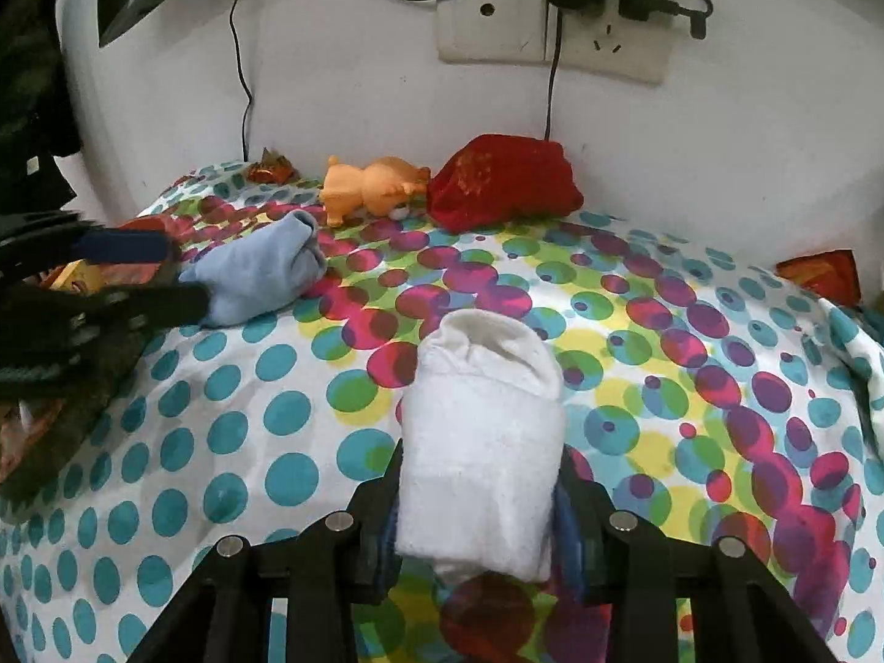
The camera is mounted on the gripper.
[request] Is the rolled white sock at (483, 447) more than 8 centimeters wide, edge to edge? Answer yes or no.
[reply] no
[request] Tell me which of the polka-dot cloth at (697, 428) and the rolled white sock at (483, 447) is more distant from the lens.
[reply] the polka-dot cloth
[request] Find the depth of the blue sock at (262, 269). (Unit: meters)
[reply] 0.178 meters
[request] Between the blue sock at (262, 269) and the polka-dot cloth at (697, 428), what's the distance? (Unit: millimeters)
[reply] 233 millimeters
